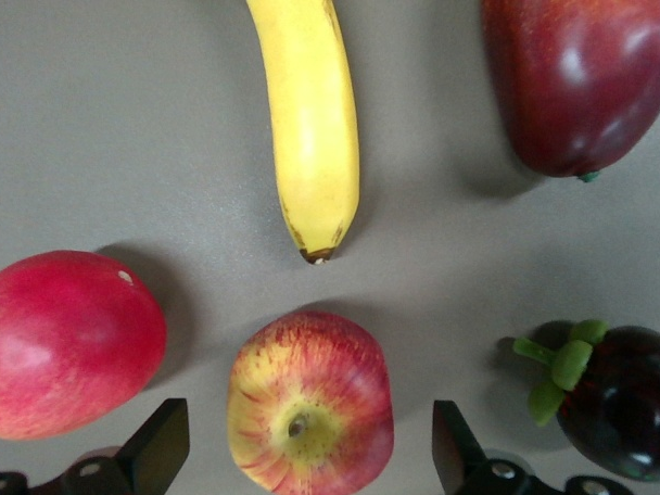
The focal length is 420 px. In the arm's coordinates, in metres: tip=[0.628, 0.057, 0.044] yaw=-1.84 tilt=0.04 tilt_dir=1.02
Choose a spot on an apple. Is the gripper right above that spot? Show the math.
Apple: pixel (309, 418)
Spot straight below the gripper: (310, 424)
Gap right in the image: about 0.001 m
Gap up in the image: about 0.005 m
Image right, in the arm's axes = (cos(yaw), sin(yaw)) = (cos(-1.84), sin(-1.84)) = (-0.266, -0.964)
Image up, in the arm's axes = (-sin(yaw), cos(yaw)) = (0.964, -0.266)
Move = gap right * image right + gap up * image up = 0.001 * (-0.266, -0.964) + 0.005 * (0.964, -0.266) = (0.005, -0.002) m
Goal = tip + move = (0.628, 0.057) + (0.005, -0.002) = (0.633, 0.055) m
Distance to move = sqrt(0.005^2 + (-0.002)^2) = 0.005 m
Lined up (within 0.02 m)? 0.005 < 0.02, so yes
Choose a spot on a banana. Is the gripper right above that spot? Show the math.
Banana: pixel (301, 38)
Spot straight below the gripper: (310, 424)
Gap right in the image: about -0.001 m
Gap up in the image: about 0.149 m
Image right, in the arm's axes = (cos(yaw), sin(yaw)) = (cos(-1.84), sin(-1.84)) = (-0.266, -0.964)
Image up, in the arm's axes = (-sin(yaw), cos(yaw)) = (0.964, -0.266)
Move = gap right * image right + gap up * image up = -0.001 * (-0.266, -0.964) + 0.149 * (0.964, -0.266) = (0.144, -0.039) m
Goal = tip + move = (0.628, 0.057) + (0.144, -0.039) = (0.772, 0.018) m
Distance to move = sqrt(0.144^2 + (-0.039)^2) = 0.149 m
Lined up (within 0.02 m)? 0.149 >= 0.02, so no
